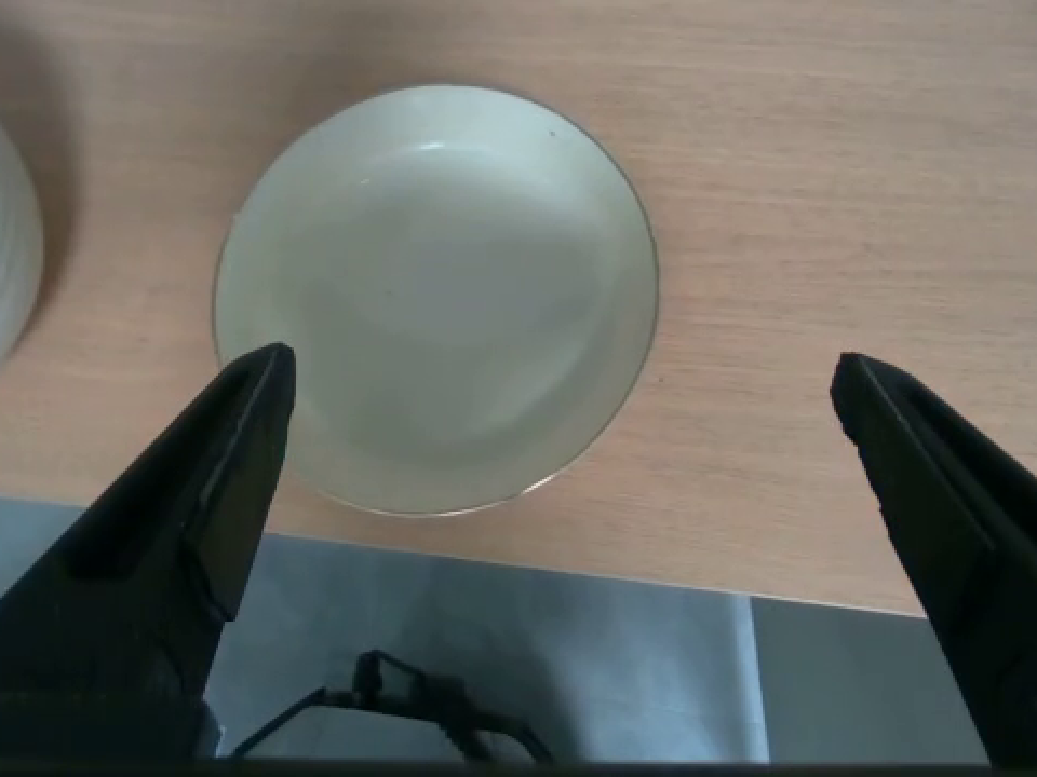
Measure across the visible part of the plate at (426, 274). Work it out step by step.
Physical size ≈ 15.3 cm
Opposite edges: (328, 119), (554, 474)
Size in the image = √((554 - 328)² + (474 - 119)²) = 421 px
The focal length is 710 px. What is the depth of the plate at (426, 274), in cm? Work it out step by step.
Depth = focal length · physical size / size in the image = 710 · 15.3 / 421 = 25.8 cm
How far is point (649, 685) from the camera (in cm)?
90.8
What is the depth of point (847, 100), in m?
0.269
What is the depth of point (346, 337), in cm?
25.9
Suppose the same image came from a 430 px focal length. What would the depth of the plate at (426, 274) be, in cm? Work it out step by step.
Depth = focal length · physical size / size in the image = 430 · 15.3 / 421 = 15.6 cm
